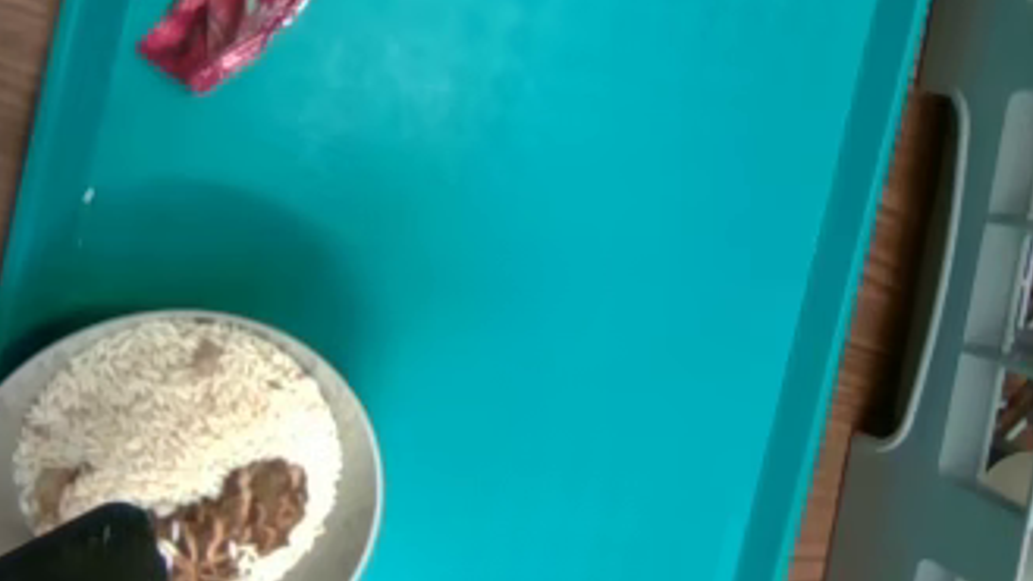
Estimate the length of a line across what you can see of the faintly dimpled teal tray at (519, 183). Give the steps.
Physical size ≈ 30.2 cm
Edges: (49, 76), (859, 268)
Size in the image = √((859 − 49)² + (268 − 76)²) = 832 px
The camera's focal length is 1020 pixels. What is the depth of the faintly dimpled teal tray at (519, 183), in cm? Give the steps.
Depth = focal length × physical size / size in the image = 1020 × 30.2 / 832 = 37.0 cm
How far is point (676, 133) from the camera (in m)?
0.40
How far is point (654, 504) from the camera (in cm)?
41.7
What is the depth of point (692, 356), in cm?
41.6
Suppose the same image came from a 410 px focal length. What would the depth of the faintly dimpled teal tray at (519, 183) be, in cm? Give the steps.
Depth = focal length × physical size / size in the image = 410 × 30.2 / 832 = 14.9 cm
